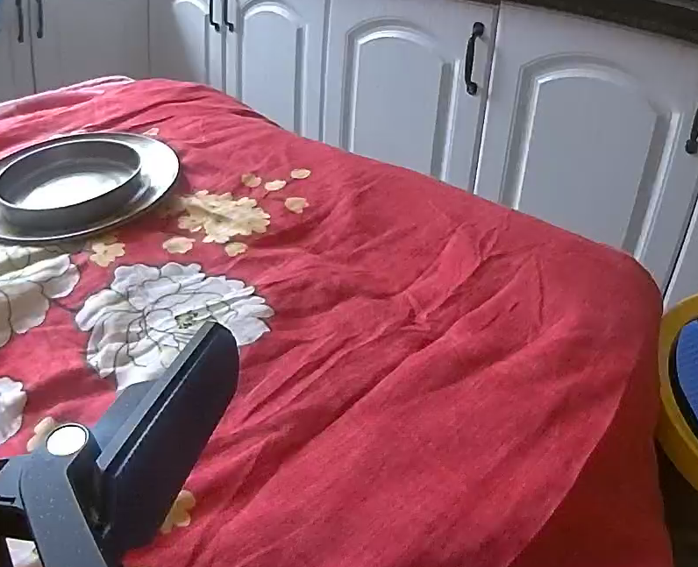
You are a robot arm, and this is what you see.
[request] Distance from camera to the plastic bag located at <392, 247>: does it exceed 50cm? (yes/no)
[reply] I can't see the plastic bag here.
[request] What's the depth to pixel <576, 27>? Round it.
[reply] 70cm
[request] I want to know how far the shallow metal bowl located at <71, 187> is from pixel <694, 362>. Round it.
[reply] 46cm
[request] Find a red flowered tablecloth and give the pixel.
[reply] <417, 327>
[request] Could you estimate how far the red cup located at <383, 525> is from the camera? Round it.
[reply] I don't see any red cup in this image.
